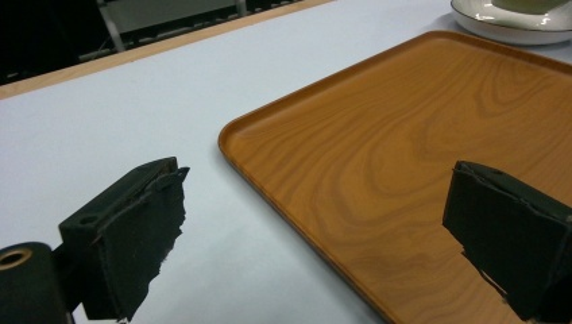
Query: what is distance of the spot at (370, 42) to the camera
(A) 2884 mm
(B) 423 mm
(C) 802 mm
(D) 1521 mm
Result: B
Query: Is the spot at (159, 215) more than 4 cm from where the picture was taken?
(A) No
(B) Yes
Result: B
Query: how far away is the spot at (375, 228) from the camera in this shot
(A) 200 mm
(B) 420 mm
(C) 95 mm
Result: A
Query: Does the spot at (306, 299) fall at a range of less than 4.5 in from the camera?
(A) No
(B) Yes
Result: A
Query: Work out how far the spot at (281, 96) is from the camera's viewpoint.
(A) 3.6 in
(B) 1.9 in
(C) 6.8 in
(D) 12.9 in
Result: D
